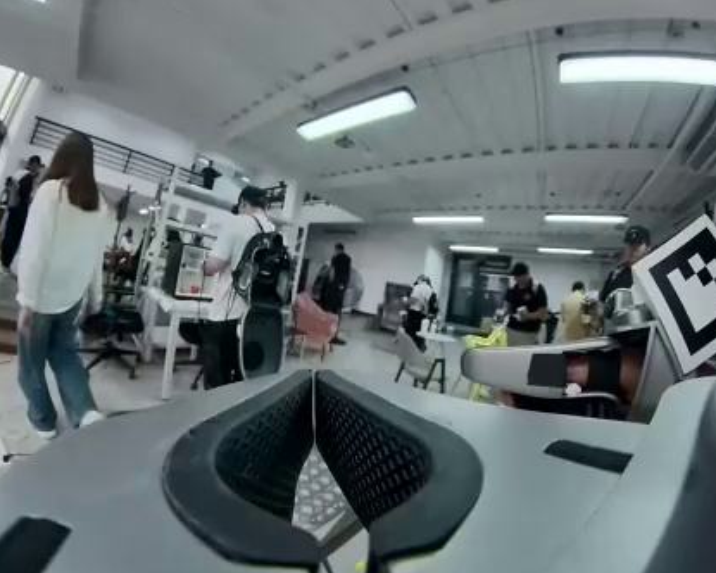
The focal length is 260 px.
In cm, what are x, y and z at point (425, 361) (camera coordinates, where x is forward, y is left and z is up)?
(228.1, -58.4, -64.9)

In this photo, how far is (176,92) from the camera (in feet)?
6.20

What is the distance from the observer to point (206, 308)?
1.86 metres

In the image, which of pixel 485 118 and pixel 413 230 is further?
pixel 413 230

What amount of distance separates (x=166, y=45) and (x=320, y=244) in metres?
5.01

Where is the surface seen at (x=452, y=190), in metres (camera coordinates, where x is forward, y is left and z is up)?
(4.065, -1.589, 1.511)

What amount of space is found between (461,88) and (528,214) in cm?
333.1

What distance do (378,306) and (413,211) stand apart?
7.205ft

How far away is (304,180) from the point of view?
157.07 inches

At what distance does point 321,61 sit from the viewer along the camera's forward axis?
1617 mm

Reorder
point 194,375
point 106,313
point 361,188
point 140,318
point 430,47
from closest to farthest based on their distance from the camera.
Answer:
point 430,47 < point 106,313 < point 140,318 < point 194,375 < point 361,188

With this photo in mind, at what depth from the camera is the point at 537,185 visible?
3376 millimetres

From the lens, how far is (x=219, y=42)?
131.7 centimetres

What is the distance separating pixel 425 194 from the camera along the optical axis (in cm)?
439.9

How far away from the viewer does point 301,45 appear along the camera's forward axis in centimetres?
144.1

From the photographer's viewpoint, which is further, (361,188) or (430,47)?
(361,188)

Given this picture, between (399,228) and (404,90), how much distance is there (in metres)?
4.37

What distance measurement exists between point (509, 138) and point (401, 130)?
1.19 metres

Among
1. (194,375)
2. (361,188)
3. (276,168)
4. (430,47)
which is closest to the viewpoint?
(430,47)

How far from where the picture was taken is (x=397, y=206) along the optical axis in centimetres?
519.3

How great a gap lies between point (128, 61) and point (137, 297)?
2.48m

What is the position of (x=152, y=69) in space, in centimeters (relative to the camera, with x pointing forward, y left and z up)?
(148.3, 191.8, 206.9)

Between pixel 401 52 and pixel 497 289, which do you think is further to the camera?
pixel 497 289
